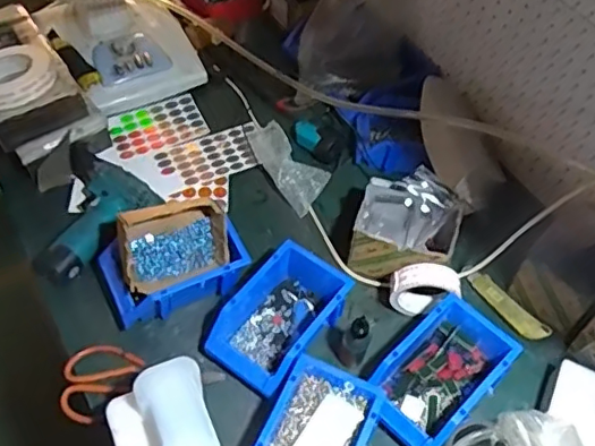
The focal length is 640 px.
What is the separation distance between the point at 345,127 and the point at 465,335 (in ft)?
1.49

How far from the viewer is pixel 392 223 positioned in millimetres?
917

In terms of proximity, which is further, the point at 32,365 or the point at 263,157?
the point at 32,365

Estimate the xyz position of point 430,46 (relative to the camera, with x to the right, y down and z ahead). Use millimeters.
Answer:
(236, -314, 1140)

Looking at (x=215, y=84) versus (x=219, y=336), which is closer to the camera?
(x=219, y=336)

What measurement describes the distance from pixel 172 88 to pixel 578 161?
67.3 cm

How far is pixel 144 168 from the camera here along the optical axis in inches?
42.18

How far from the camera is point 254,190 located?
1050mm

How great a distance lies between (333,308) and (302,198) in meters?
0.23

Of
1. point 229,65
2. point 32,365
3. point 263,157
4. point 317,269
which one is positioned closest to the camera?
point 317,269

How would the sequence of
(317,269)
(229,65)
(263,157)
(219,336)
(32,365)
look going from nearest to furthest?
(219,336) < (317,269) < (263,157) < (229,65) < (32,365)

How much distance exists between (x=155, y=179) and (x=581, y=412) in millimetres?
717

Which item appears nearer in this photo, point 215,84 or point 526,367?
point 526,367

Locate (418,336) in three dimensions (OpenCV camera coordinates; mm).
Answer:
(156, 147, 826)

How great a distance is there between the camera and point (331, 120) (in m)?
1.14

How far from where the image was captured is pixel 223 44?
1191 millimetres

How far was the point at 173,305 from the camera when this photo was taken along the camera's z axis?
33.97 inches

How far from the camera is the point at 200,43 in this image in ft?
3.98

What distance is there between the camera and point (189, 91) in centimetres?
114.2

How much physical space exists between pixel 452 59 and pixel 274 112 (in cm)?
33.8

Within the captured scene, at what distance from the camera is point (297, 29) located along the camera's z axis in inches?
47.37

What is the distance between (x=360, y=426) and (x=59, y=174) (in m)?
0.60

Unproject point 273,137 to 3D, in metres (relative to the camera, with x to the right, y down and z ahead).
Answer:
(-0.039, -0.142, 1.059)
